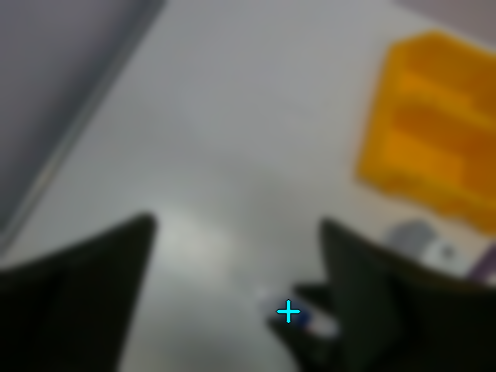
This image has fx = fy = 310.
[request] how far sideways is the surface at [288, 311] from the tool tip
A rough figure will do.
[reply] 0.04 m right
